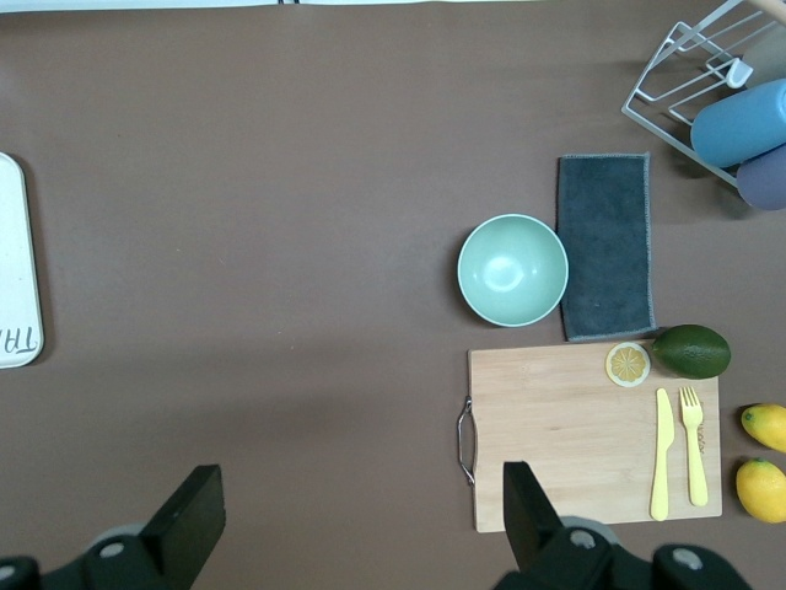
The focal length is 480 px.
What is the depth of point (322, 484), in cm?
60.7
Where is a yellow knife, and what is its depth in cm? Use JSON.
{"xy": [658, 507], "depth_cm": 61.5}
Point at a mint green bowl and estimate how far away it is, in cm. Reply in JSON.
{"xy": [511, 258], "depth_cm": 60.2}
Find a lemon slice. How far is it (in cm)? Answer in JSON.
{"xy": [626, 359], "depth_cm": 61.0}
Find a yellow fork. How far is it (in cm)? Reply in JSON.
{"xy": [689, 400], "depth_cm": 61.4}
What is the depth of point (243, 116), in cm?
59.4
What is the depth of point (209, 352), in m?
0.597
